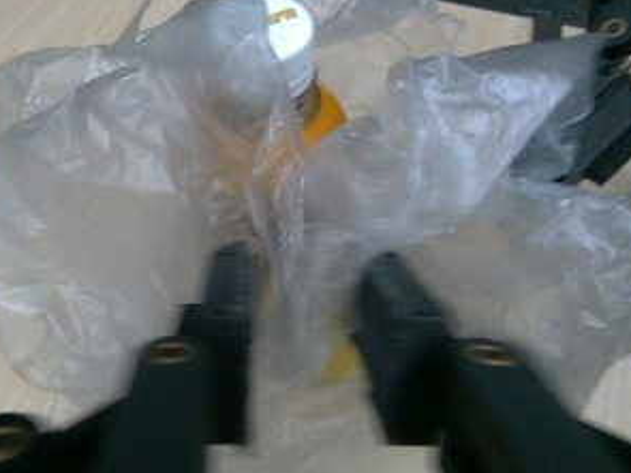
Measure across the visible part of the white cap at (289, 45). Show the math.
Actual span ≈ 1.0 cm
Endpoints: (271, 47), (314, 43)
Span in pixels = √((314 - 271)² + (47 - 43)²) = 43 px
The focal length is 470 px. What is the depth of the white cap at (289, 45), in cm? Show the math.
Depth = focal length · actual span / span in pixels = 470 · 1.0 / 43 = 10.9 cm
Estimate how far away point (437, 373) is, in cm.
7.1
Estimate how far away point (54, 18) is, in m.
0.40
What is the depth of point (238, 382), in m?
0.07
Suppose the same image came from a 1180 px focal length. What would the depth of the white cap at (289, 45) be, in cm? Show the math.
Depth = focal length · actual span / span in pixels = 1180 · 1.0 / 43 = 27.4 cm
